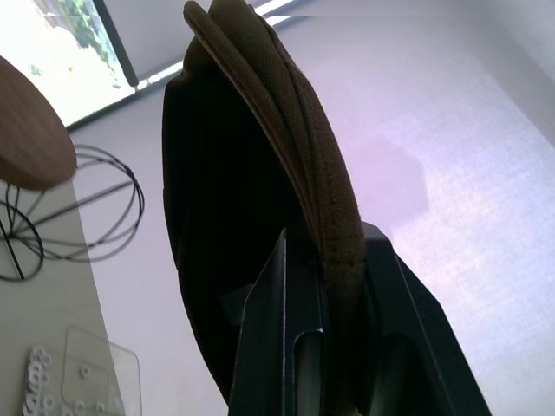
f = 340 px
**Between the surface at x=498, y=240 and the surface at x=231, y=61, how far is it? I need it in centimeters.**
65.0

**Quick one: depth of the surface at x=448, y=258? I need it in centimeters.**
59.0

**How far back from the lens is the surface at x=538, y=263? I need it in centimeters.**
57.1

